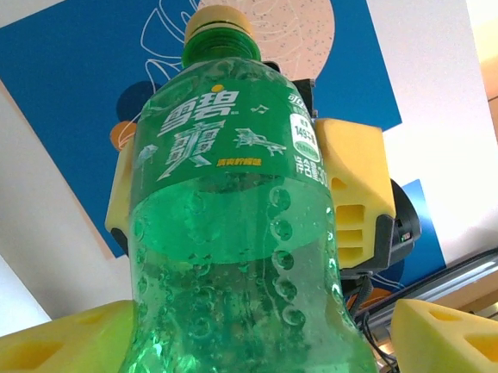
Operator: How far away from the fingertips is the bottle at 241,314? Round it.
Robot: 3 centimetres
